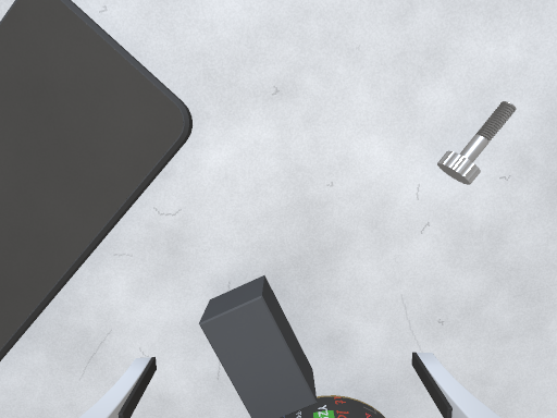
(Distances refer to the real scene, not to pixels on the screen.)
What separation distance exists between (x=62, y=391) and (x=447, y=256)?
18.5 cm

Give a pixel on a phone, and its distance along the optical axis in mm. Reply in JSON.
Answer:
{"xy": [70, 148], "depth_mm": 135}

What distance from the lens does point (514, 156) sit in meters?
0.141

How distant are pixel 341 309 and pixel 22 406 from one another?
0.156 meters

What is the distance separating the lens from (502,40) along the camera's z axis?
13.4 cm

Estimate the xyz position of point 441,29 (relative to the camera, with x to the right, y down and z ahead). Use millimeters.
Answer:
(62, -68, 133)

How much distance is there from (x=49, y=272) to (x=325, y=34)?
0.479 feet

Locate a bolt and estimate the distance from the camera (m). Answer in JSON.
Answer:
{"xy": [463, 160], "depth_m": 0.129}

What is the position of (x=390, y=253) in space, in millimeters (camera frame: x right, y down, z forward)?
(48, 19, 149)

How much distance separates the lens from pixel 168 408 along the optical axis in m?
0.164

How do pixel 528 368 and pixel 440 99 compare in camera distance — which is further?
pixel 528 368

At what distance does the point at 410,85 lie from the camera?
13.7cm

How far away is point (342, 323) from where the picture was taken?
0.510 ft

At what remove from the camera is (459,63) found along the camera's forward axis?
5.33 inches

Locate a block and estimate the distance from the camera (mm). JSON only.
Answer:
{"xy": [259, 351], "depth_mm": 134}

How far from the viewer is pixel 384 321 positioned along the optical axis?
0.509 feet

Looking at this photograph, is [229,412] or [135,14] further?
[229,412]

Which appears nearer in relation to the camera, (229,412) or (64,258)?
(64,258)

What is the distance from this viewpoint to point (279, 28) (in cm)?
13.4

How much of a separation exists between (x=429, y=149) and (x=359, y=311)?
0.245 feet
